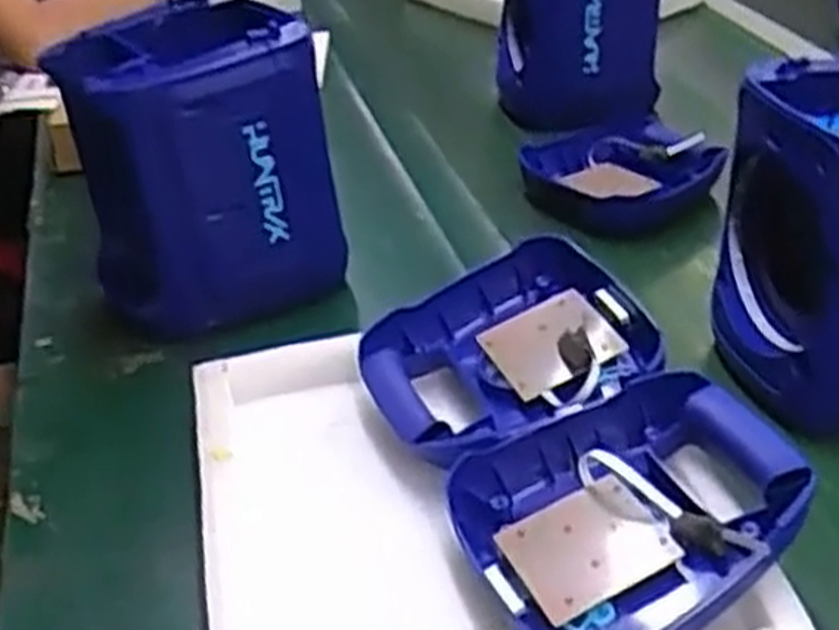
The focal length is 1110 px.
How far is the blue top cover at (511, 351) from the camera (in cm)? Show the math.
Opposite edges: (382, 417), (625, 289)
True size: about 18.3 cm
Size in pixels = sqrt((625 - 382)^2 + (417 - 289)^2) = 275 px
Distance from the camera = focal length * true size / size in pixels = 1110 * 18.3 / 275 = 73.9 cm
